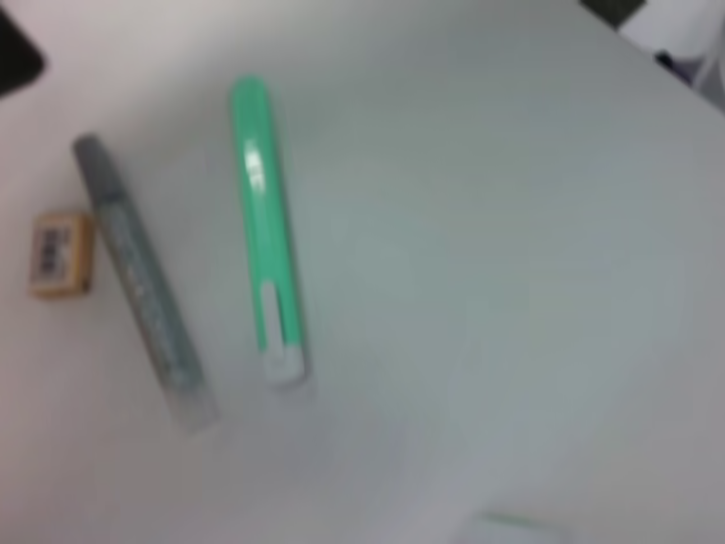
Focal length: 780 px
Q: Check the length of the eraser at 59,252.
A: about 3.4 centimeters
